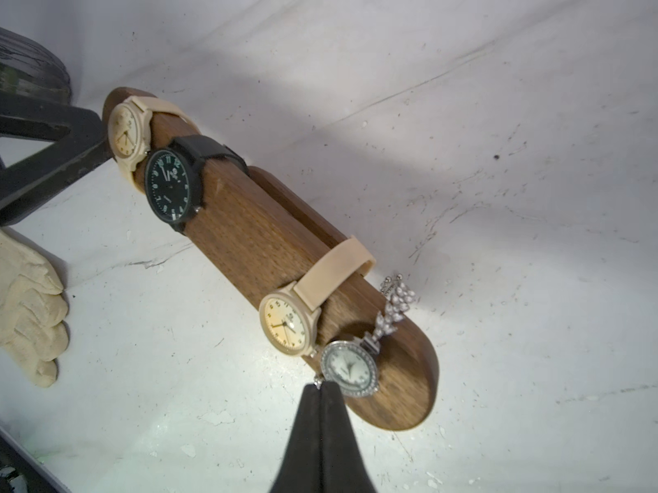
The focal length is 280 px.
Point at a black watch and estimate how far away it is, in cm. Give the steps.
Pixel: (174, 168)
Opposite edges: (151, 207), (221, 144)
Span in the image = sqrt((221 - 151)**2 + (207 - 144)**2) = 94 px
True span ~ 5.3 cm
Distance = focal length * true span / span in the image = 280 * 5.3 / 94 = 15.8 cm
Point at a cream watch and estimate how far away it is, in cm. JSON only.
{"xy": [130, 117], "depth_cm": 16.2}
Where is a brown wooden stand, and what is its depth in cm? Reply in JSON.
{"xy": [256, 230], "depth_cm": 14.5}
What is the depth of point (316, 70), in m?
0.225
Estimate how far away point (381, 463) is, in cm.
20.5
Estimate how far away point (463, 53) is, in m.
0.191
